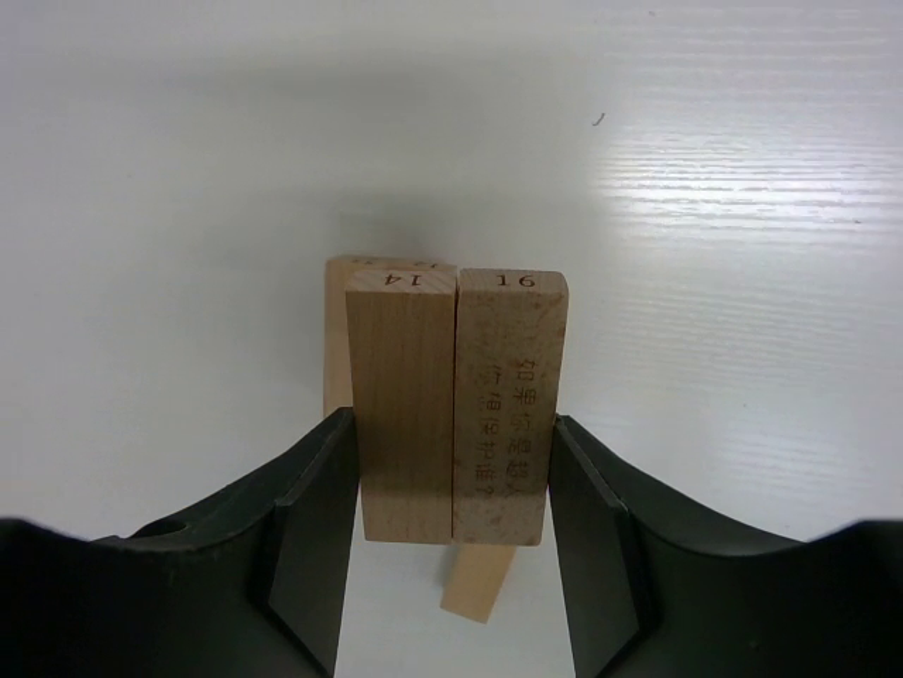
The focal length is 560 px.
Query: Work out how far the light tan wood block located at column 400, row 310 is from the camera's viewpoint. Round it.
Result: roughly 12 centimeters
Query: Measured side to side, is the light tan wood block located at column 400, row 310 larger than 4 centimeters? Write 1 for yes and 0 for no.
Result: 0
